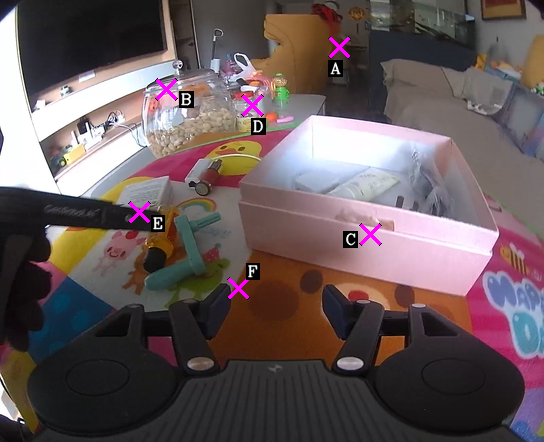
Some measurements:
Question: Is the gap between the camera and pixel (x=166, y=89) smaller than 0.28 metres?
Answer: No

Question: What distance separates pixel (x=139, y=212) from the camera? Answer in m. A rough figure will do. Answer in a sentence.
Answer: I'd estimate 0.17 metres.

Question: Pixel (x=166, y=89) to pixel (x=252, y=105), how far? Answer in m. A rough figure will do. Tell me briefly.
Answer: Somewhere around 0.32 metres.

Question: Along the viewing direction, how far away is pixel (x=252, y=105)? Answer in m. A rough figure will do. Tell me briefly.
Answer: Around 0.79 metres.

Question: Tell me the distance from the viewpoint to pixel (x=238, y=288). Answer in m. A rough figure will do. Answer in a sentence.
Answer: That's 0.20 metres.

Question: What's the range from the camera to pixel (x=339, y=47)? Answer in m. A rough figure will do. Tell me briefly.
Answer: About 2.83 metres from the camera.

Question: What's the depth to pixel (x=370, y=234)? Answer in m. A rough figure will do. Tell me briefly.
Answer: Estimated at 0.17 metres.

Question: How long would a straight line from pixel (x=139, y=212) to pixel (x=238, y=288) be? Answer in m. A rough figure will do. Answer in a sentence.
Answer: I get 0.10 metres.

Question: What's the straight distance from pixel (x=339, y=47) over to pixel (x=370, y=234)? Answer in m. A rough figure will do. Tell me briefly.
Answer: 3.80 metres

